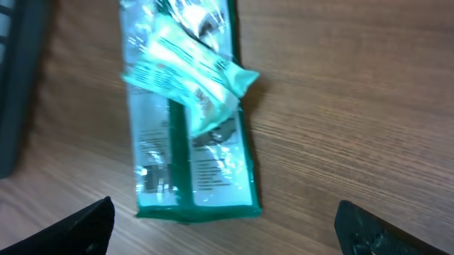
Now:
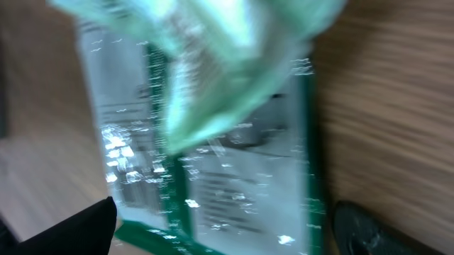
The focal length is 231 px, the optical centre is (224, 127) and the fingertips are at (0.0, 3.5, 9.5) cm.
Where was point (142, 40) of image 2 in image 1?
[169, 99]
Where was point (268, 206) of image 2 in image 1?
[231, 170]
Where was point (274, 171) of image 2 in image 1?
[233, 150]
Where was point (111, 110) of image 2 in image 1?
[145, 133]
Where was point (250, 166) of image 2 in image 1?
[221, 151]
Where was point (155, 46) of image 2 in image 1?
[175, 101]
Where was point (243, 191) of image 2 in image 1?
[218, 166]
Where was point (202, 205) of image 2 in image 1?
[197, 178]
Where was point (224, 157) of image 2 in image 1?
[209, 150]
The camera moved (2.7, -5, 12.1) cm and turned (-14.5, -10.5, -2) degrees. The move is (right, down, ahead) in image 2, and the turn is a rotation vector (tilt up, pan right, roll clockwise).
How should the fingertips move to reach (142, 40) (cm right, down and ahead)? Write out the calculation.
Match in image 1: (169, 99)
Lens distortion: small
With the camera's turn undone = (169, 99) rotated by (14.5, 10.5, 2) degrees = (212, 37)
Disparity in x = 212 - 142 = 70 px
Pixels from centre = 212 - 224 = -12 px
Depth = (focal length * move right - pixels from centre * move ahead) / disparity = (231 * 2.7 - (-12) * 12.1) / 70 = (623.7 - (-145.2)) / 70 = 768.9 / 70 = 11.0 cm
Right of the camera = (x - centre x) * depth / focal length = (142 - 224) * 11.0 / 231 = -3.9 cm
Down from the camera = (y - centre y) * depth / focal length = (40 - 127) * 11.0 / 231 = -4.1 cm
Offset = (right, down, depth) - fingertips = (-3.9, -4.1, 11.0) - (0.0, 3.5, 9.5) = (-3.9, -7.6, 1.5) cm
Between the fingers? no
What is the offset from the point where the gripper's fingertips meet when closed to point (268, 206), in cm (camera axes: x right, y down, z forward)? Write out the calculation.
Match in image 1: (231, 170)
Lens distortion: small
With the camera's turn undone = (231, 170) rotated by (14.5, 10.5, 2) degrees = (273, 112)
Disparity in y = 112 - 206 = -94 px
Pixels from centre = 112 - 127 = -15 px
Depth = (focal length * move down - pixels from centre * move ahead) / disparity = (231 * (-5) - (-15) * 12.1) / (-94) = (-1155 - (-181.5)) / (-94) = -973.5 / (-94) = 10.4 cm
Right of the camera = (x - centre x) * depth / focal length = (268 - 224) * 10.4 / 231 = 2.0 cm
Down from the camera = (y - centre y) * depth / focal length = (206 - 127) * 10.4 / 231 = 3.6 cm
Offset = (right, down, depth) - fingertips = (2.0, 3.6, 10.4) - (0.0, 3.5, 9.5) = (2.0, 0.1, 0.9) cm
Between the fingers? maybe
